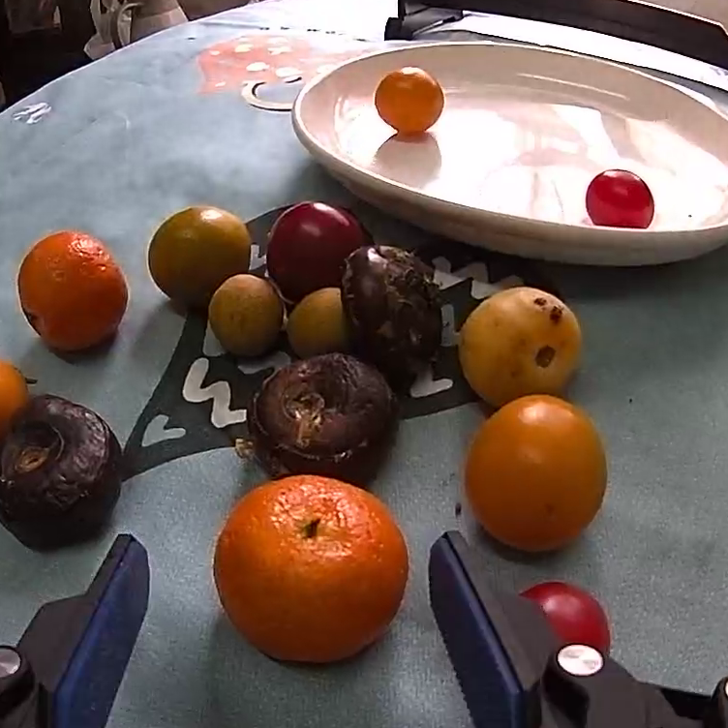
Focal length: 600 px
**Question:** I'm about to grab the tangerine at x=308, y=551. How wide is it?
**Answer:** 0.044 m.

**Question:** Estimate how far from the lens the white plate is.
**Answer:** 0.292 m.

**Question:** How far is the tangerine at x=308, y=551 from where the picture was taken?
**Answer:** 0.121 m.

